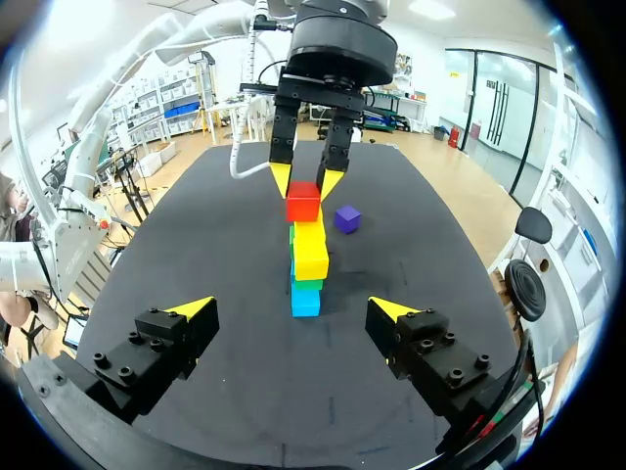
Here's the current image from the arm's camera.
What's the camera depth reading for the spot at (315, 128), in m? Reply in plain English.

About 3.35 m from the camera.

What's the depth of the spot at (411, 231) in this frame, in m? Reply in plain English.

It's roughly 0.33 m from the lens.

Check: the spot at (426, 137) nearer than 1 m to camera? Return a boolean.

false

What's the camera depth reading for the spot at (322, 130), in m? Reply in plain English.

2.84 m or so.

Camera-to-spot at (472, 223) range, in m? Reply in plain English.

The spot at (472, 223) sits about 1.46 m away.

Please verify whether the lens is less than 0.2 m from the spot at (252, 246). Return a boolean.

false

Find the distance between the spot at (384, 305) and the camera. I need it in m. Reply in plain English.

I'd estimate 0.09 m.

